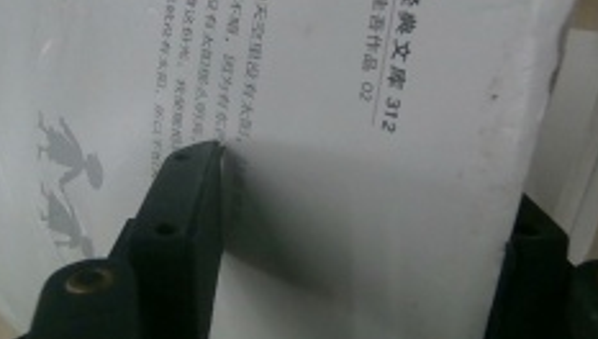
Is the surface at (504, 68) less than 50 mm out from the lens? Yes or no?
no
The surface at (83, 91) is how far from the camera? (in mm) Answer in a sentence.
The surface at (83, 91) lies at roughly 142 mm from the camera.
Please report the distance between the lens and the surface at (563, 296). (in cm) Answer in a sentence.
The estimated depth of the surface at (563, 296) from the camera is 7.5 cm.
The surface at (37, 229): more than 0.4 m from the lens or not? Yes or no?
no
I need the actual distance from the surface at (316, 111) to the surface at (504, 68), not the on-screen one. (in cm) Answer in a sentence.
In the real scene, the surface at (316, 111) and the surface at (504, 68) are separated by 2.8 cm, point to point.
